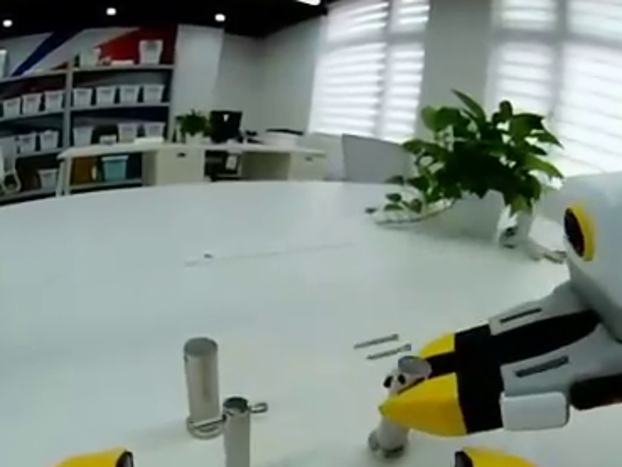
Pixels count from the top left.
1. Which of the cottered pin at x=238, y=445 or the bare pin at x=199, y=380 is the shorter distance from the camera?
cottered pin
2. How far back from the lens is the spot at pixel x=585, y=334, in millimeters? Just the number.
138
3. Can you tell how much farther the camera is from the spot at pixel x=2, y=176 than from the spot at pixel x=44, y=459, in millimeters? Just the number.
2497
